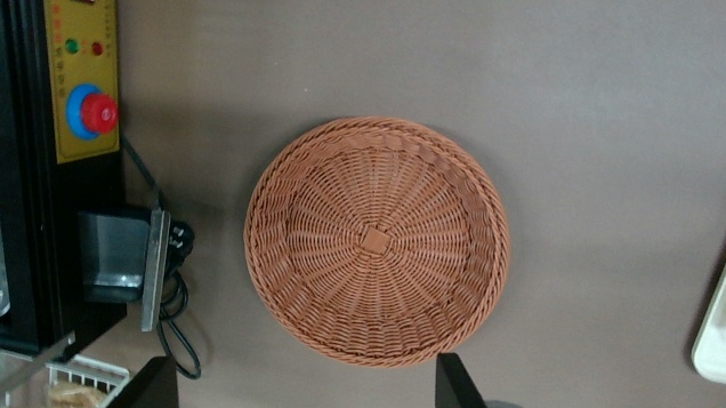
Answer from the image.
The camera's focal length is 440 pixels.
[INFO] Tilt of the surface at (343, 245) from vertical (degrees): 88°
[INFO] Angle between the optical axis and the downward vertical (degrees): 17°
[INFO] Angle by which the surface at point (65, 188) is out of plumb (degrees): 0°
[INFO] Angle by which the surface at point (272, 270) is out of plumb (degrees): 33°
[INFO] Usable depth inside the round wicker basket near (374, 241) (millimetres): 45 mm
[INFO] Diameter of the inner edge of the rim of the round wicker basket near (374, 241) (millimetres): 274 mm
